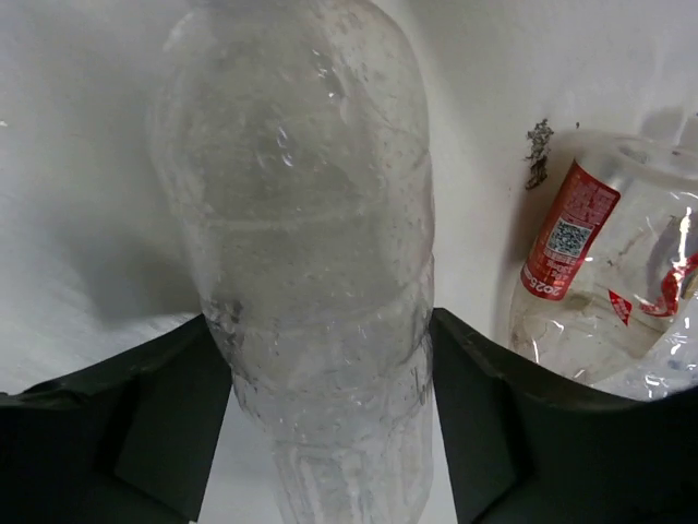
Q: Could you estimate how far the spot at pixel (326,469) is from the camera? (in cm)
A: The spot at pixel (326,469) lies at roughly 17.5 centimetres from the camera.
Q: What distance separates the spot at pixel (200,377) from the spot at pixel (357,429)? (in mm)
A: Taking depth into account, the spot at pixel (200,377) and the spot at pixel (357,429) are 76 millimetres apart.
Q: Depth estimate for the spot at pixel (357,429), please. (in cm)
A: The camera sees the spot at pixel (357,429) at a depth of 16.3 centimetres.
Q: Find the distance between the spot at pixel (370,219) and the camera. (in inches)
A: In this image, the depth of the spot at pixel (370,219) is roughly 5.6 inches.
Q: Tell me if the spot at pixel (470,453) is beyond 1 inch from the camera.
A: yes
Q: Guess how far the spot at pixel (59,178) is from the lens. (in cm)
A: From the viewpoint of this photo, the spot at pixel (59,178) is 11.0 centimetres away.
